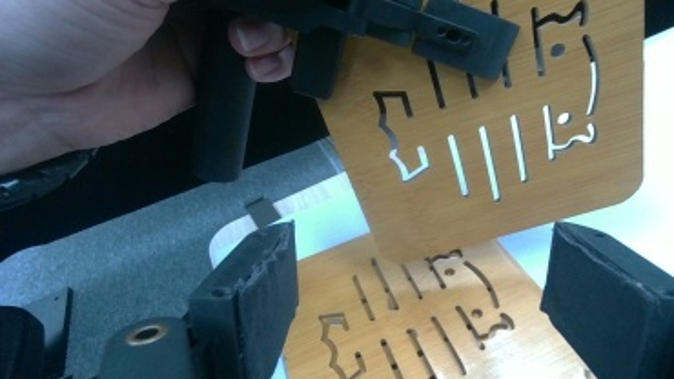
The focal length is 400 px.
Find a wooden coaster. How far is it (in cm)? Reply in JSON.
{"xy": [481, 159], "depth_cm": 19.2}
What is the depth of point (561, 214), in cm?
20.9
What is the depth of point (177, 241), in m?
1.264
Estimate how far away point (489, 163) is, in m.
0.194
